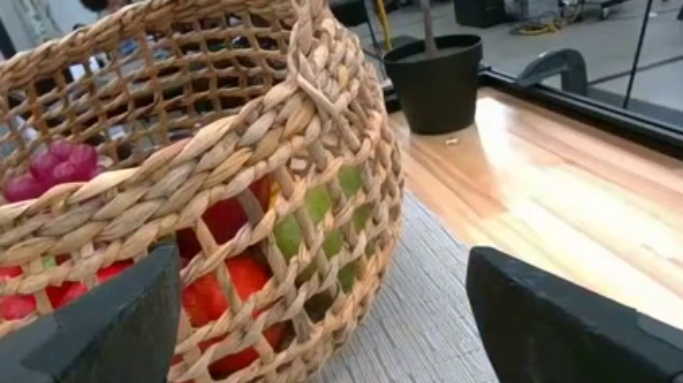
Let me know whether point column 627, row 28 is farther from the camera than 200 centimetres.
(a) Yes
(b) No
a
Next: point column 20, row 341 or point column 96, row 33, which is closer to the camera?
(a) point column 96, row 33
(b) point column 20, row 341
b
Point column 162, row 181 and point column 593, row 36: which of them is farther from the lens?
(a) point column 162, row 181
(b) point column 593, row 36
b
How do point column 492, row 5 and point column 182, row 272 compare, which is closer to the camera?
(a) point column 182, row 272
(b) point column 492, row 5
a
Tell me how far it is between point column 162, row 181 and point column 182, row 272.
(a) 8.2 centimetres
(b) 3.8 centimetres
b
